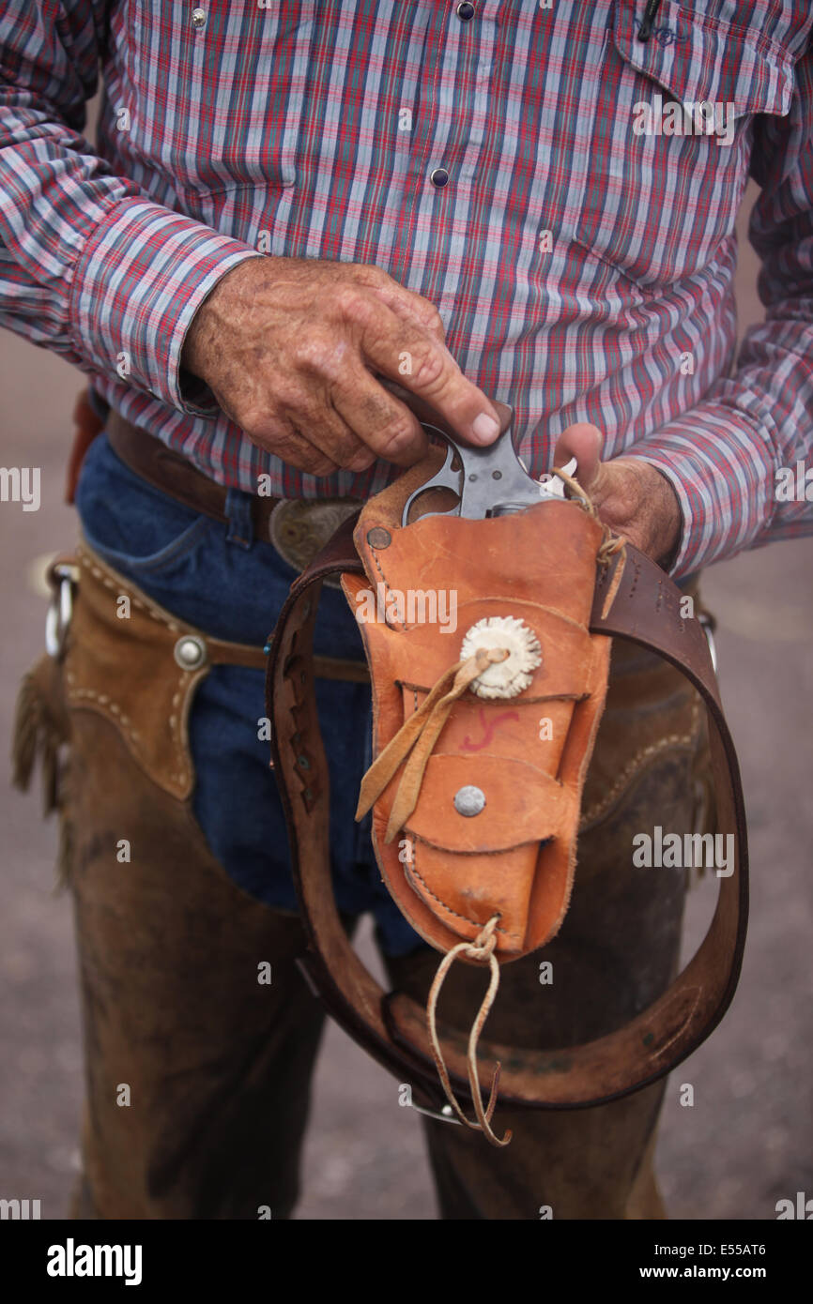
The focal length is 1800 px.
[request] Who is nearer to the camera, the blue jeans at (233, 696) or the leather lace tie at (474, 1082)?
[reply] the leather lace tie
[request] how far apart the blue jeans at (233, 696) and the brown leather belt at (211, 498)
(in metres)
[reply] 0.125 metres
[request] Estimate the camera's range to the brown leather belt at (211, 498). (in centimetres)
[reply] 107.7 centimetres
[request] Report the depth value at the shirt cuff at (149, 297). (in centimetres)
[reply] 98.7 centimetres
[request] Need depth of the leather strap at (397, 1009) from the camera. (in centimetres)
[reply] 107.3 centimetres
